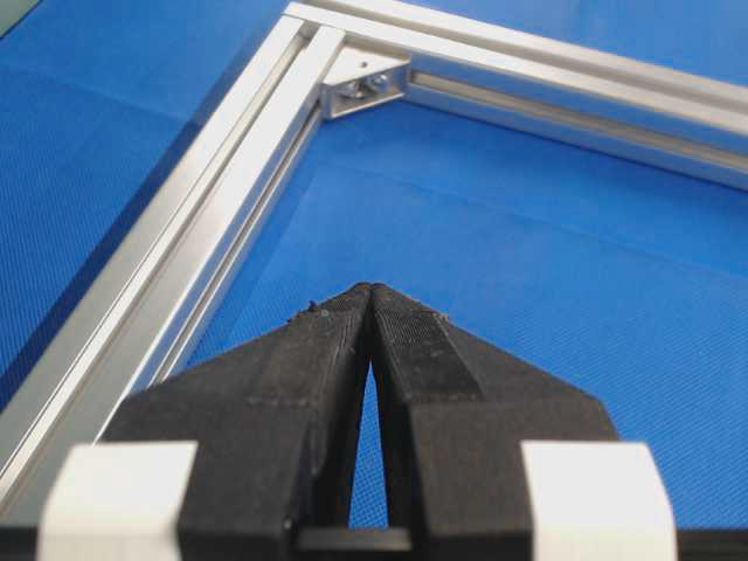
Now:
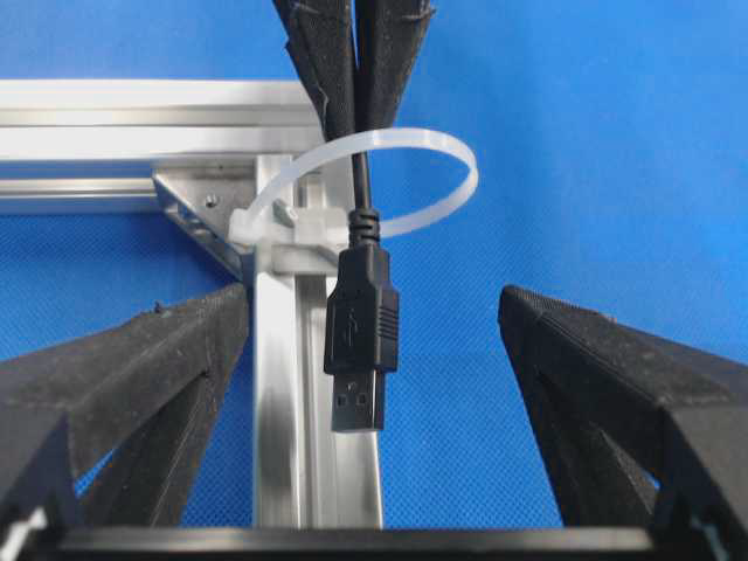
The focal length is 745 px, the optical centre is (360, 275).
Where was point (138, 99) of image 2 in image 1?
out of view
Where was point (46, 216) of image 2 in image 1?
[692, 177]
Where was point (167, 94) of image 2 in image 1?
out of view
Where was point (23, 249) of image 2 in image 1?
[680, 192]
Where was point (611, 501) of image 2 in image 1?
on the gripper
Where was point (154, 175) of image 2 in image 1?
out of view
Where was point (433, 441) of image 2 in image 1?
out of view
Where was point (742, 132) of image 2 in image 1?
out of view
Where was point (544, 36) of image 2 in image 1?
out of view
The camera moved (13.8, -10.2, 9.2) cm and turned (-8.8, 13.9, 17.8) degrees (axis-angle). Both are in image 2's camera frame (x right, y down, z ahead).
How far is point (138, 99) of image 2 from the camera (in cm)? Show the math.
In image 1: out of view, so can't triangulate
Depth: about 22.5 cm
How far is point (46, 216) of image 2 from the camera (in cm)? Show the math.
In image 1: (692, 177)
Lens distortion: small
Without the rotation = (692, 177) rotated by (8.8, -13.9, -17.8) degrees = (443, 1)
Shift in x = 443 - 46 = 397 px
Pixels from centre = 443 - 360 = 83 px
Depth = (focal length * move right - pixels from centre * move ahead) / shift = (745 * 13.8 - 83 * 9.2) / 397 = (10281 - 763.6) / 397 = 9517.4 / 397 = 24.0 cm
